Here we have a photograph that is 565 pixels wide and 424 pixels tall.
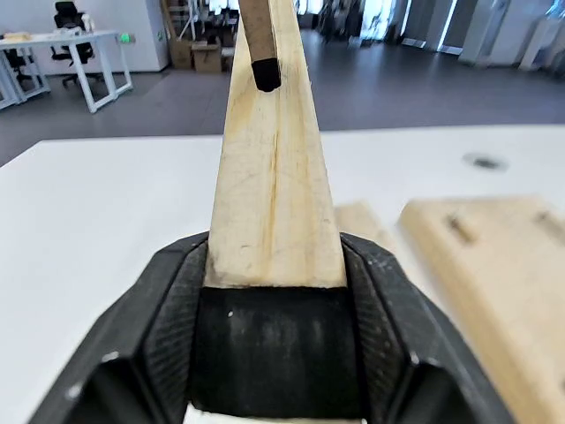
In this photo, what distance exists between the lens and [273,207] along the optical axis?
87 mm

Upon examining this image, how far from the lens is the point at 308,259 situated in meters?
0.08

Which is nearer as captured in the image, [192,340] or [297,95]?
[192,340]

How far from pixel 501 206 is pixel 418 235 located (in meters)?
0.10

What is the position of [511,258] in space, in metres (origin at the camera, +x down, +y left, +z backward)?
(0.025, -0.176, -0.206)

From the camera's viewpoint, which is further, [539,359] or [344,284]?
[539,359]

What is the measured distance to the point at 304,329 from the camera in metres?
0.07

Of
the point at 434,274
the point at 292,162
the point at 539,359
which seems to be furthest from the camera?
the point at 434,274

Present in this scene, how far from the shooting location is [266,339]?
71 millimetres

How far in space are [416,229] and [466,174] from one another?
7.85 inches

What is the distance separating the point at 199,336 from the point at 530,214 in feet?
1.04

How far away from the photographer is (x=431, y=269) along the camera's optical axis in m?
0.21

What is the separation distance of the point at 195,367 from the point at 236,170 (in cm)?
6.3

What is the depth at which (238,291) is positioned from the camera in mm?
76

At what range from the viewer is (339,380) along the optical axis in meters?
0.07

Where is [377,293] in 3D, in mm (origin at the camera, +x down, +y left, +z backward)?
(16, -22, -62)

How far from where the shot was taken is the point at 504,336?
0.16 m

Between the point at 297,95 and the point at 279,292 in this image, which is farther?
the point at 297,95

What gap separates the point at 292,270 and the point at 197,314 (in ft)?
0.10

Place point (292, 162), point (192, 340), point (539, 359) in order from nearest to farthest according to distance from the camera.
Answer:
point (192, 340) < point (292, 162) < point (539, 359)

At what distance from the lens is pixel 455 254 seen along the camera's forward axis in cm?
20.7

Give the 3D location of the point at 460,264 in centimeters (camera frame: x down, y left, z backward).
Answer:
(2.8, -13.2, -20.0)
